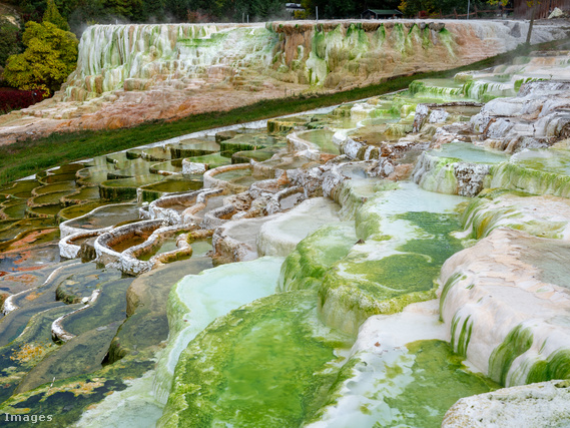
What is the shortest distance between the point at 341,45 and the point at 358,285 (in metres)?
18.7

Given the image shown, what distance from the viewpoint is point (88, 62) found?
1040 inches

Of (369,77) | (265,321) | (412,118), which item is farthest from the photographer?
(369,77)

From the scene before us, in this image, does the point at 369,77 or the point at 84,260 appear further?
the point at 369,77

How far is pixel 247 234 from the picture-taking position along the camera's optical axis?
6.67 m

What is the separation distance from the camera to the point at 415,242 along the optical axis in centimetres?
427

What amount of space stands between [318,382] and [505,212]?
81.6 inches

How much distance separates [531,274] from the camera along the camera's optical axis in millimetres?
2990

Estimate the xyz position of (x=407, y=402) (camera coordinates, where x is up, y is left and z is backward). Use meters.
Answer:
(-0.83, -0.54, -2.44)

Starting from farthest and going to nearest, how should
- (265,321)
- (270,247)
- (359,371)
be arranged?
(270,247) → (265,321) → (359,371)

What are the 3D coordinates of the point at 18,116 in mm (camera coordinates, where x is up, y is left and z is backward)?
(4078, 11184, -23171)

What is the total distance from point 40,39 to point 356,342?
32.2 meters

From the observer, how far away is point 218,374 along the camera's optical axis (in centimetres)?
296

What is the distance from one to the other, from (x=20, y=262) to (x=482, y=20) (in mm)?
19371

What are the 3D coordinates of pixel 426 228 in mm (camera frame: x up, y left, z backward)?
(-116, -1172, -4617)

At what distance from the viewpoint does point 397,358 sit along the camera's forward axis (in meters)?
2.73

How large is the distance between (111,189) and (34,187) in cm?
311

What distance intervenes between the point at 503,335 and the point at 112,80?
24280 mm

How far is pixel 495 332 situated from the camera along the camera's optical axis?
258 cm

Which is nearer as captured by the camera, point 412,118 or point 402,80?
point 412,118

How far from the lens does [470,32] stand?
65.9 feet

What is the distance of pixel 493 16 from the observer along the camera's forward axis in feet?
80.5

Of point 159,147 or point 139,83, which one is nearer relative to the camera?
point 159,147
